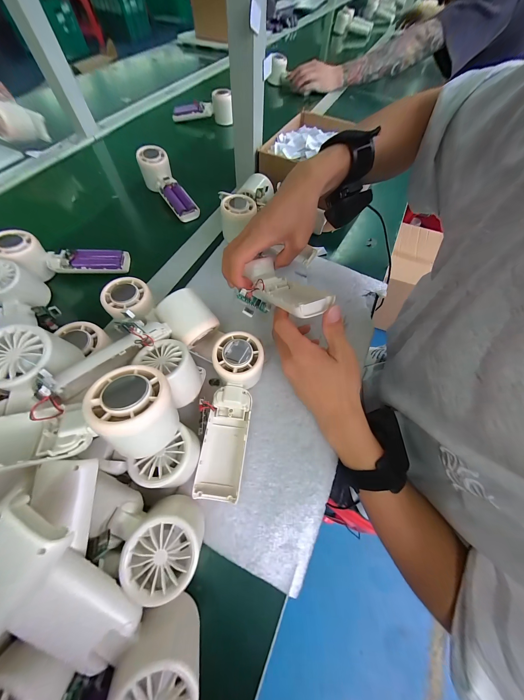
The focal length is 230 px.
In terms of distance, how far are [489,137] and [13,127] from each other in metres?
0.750

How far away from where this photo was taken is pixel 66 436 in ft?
0.520

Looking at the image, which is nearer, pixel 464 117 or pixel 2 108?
pixel 464 117

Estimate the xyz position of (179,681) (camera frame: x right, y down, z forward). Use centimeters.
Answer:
(-5.2, 21.0, 14.2)

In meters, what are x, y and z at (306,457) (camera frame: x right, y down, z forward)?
(0.049, 0.118, 0.247)

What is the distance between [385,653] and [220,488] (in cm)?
100.8

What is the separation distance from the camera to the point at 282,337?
0.239 meters

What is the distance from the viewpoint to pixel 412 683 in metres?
0.660

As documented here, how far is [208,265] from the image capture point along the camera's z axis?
36.4 centimetres

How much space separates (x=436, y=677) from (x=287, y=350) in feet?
3.842

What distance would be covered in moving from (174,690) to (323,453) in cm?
19.1

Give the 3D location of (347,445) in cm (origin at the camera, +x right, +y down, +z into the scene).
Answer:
(8.6, 9.6, 22.6)

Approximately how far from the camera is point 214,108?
1.930 ft

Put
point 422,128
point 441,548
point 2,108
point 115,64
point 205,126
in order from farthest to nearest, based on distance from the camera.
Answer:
1. point 115,64
2. point 205,126
3. point 2,108
4. point 422,128
5. point 441,548

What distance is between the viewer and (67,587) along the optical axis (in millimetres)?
141

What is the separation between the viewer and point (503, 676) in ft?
0.510

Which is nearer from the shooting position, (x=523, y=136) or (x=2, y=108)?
(x=523, y=136)

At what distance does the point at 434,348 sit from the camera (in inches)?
9.43

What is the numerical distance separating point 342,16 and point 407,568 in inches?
80.58

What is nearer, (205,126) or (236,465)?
(236,465)

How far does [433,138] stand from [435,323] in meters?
0.211

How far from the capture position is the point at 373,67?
72.4cm

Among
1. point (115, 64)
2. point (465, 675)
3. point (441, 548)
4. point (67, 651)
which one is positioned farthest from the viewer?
point (115, 64)
